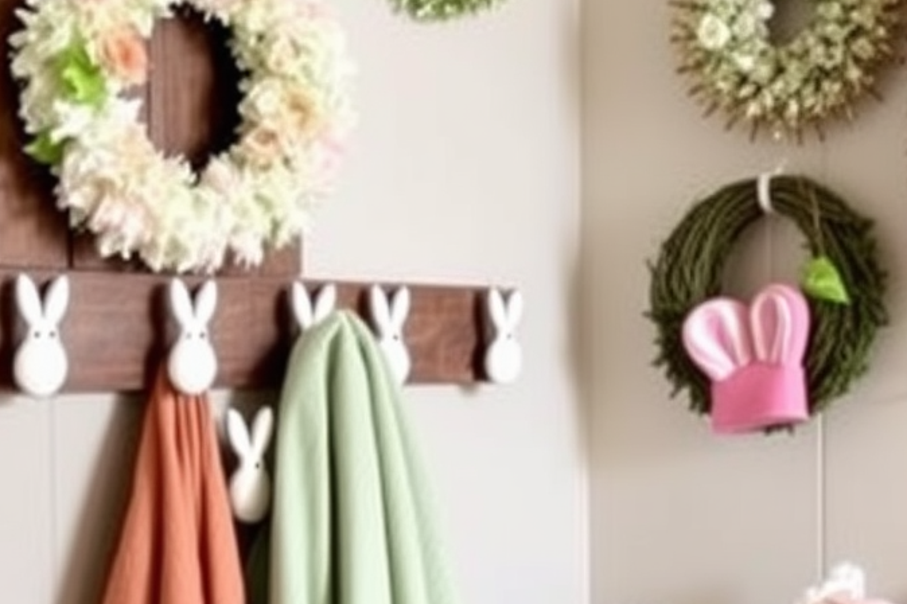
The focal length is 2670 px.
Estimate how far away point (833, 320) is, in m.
3.152
